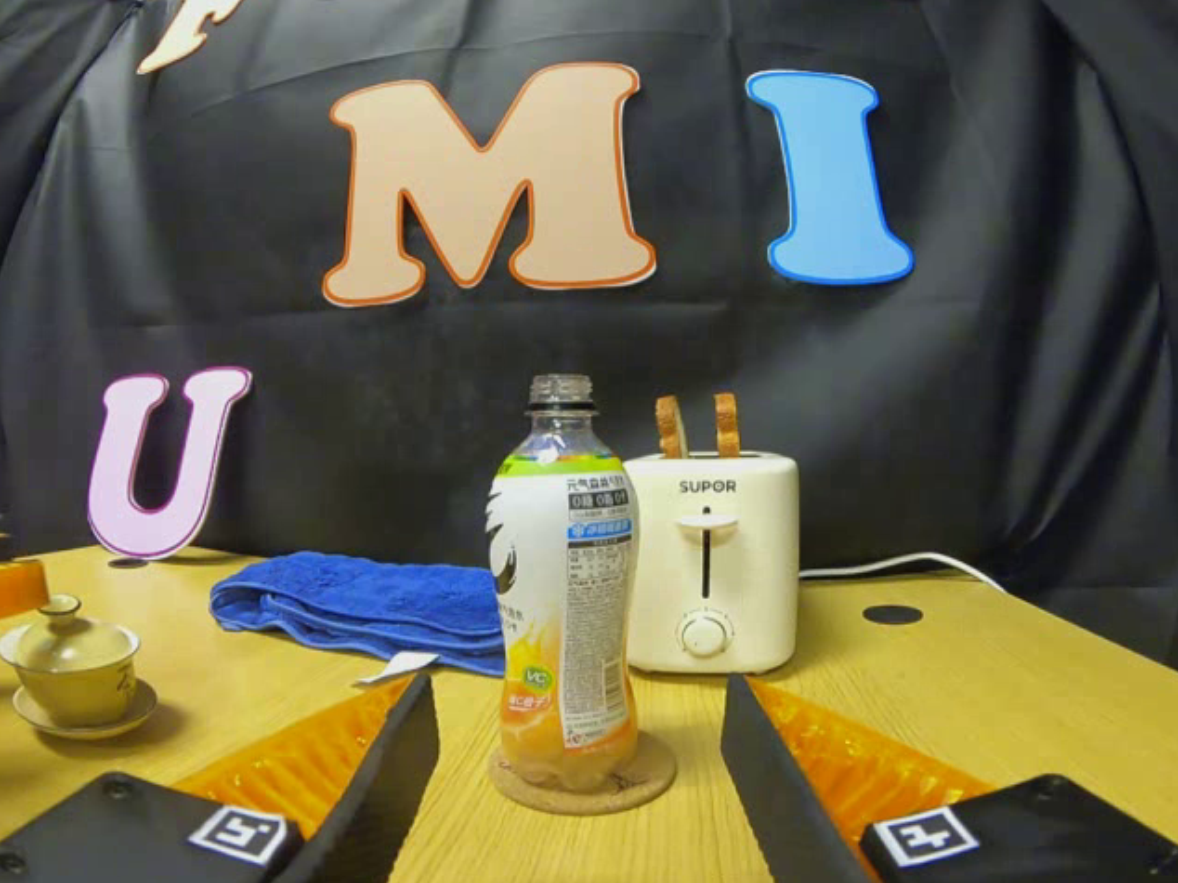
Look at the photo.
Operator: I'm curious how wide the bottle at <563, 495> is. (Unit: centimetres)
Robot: 5.6
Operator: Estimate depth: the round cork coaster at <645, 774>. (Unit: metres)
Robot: 0.257
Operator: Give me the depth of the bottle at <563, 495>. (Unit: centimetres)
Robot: 22.8
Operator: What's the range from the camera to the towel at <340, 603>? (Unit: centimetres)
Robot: 48.3
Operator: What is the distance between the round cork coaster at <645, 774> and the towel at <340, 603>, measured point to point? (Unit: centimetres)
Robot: 34.2
